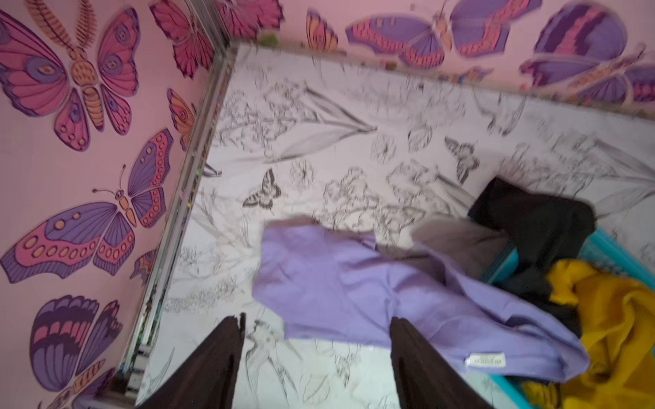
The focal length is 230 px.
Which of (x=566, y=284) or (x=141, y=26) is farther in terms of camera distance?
(x=141, y=26)

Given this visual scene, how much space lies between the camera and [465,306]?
343mm

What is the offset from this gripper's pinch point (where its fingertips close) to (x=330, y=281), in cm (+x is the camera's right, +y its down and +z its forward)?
(2.3, 8.3, 31.1)

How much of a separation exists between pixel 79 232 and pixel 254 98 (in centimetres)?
36.9

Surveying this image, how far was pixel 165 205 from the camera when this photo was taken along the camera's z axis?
0.493 m

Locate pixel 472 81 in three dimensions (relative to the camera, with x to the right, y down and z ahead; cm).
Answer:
(33.9, -24.3, 50.0)

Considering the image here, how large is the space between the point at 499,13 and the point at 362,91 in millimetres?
245

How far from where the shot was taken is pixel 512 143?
1.568 ft

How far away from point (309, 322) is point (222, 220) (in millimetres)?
247

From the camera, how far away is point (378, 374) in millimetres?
412

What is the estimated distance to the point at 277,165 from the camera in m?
0.478

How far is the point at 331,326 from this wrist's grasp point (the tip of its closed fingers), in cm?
35.1

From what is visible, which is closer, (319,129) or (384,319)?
(384,319)

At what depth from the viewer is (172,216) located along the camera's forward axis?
0.489 m

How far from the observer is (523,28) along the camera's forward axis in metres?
0.386

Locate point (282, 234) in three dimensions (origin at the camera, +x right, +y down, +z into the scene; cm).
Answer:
(-6.5, 5.9, 42.8)

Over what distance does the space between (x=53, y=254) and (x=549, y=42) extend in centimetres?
82.4

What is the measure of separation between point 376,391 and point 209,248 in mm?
392

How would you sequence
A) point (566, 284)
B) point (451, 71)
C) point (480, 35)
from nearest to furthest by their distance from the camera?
1. point (566, 284)
2. point (480, 35)
3. point (451, 71)

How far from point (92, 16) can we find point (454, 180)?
2.048 feet

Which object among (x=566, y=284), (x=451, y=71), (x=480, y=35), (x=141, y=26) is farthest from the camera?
(x=451, y=71)

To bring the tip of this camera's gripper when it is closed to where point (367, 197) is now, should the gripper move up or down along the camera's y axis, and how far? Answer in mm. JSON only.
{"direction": "up", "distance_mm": 56}

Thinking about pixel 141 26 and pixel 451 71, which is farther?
pixel 451 71

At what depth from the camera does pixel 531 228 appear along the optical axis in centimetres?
34.1

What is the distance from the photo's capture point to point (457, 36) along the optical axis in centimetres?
42.0

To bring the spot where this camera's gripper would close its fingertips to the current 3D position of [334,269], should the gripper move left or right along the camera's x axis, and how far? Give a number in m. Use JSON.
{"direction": "right", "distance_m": 0.031}

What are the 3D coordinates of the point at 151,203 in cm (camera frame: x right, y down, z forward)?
(-32.7, 0.6, 45.5)
